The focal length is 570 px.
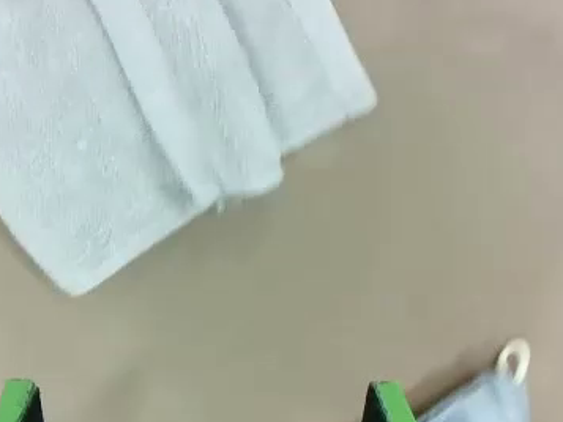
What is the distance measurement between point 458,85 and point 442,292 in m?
0.109

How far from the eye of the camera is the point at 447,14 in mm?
248

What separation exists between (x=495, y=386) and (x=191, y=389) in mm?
178

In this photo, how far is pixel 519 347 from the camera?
0.329m

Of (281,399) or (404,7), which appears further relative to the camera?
(281,399)

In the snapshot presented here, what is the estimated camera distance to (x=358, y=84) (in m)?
0.248

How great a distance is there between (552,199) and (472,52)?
10.1cm

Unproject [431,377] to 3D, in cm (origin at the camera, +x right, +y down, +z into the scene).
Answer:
(9.0, 9.6, 31.9)

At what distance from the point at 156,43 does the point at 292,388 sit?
0.187m

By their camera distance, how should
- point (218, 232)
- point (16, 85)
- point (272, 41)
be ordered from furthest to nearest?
point (218, 232), point (272, 41), point (16, 85)

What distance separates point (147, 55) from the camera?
219 mm

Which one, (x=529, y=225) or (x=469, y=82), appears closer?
(x=469, y=82)

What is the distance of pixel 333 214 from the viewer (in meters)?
0.267

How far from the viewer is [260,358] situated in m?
0.284

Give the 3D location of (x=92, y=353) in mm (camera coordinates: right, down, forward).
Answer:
(-90, 69, 259)

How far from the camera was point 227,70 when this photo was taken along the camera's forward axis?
9.06 inches

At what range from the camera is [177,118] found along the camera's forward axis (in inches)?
9.10

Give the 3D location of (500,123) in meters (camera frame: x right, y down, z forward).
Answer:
(0.112, -0.044, 0.274)

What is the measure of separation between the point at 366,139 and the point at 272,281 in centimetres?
8.0

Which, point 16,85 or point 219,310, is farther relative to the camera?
point 219,310

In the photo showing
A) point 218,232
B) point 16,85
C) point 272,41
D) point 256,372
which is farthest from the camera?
point 256,372

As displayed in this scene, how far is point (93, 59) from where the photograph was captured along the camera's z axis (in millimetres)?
215

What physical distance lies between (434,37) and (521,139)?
0.075 meters
